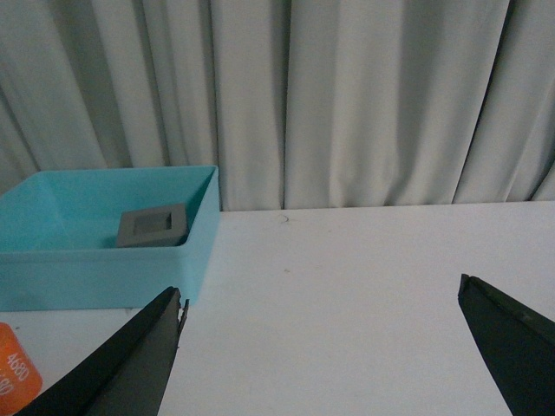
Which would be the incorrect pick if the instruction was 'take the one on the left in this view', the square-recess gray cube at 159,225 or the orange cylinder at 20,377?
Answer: The square-recess gray cube.
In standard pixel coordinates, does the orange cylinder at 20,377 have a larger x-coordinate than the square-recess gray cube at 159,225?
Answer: No.
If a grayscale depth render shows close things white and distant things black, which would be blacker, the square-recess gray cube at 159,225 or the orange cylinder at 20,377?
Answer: The square-recess gray cube.
